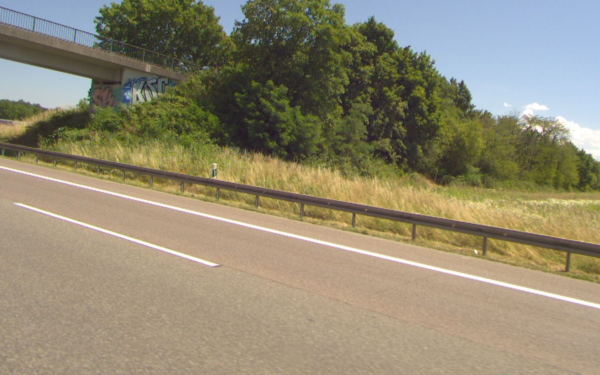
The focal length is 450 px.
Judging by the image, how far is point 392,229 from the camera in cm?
1506

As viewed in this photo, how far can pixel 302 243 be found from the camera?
32.0 feet

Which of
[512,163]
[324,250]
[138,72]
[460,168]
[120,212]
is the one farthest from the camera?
[512,163]

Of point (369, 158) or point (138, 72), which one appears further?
point (369, 158)

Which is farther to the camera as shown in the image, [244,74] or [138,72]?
[138,72]

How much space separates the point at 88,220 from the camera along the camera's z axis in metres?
9.12

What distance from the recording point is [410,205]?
16581 mm

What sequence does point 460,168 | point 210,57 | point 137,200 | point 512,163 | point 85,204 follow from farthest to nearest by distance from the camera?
point 512,163 > point 460,168 > point 210,57 > point 137,200 > point 85,204

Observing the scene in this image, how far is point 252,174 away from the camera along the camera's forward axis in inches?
796

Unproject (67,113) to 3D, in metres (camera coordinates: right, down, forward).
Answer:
(-18.75, -5.78, 37.99)

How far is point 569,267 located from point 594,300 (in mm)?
4804

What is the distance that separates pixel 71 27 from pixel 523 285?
32.0m

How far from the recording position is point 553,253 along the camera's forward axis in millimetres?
12611

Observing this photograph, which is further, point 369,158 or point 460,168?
point 460,168

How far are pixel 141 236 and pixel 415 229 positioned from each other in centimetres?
768

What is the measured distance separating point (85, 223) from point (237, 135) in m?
24.0

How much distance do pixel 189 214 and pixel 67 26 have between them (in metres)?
24.8

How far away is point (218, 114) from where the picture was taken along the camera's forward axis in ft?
108

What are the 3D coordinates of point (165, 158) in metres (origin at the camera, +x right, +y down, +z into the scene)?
(-7.01, -1.48, 24.26)

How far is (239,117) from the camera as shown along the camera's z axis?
32.5 m

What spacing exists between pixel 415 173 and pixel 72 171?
30.3 m

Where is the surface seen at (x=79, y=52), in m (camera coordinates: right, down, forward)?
(-14.68, -8.73, 31.21)

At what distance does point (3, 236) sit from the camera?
689 centimetres
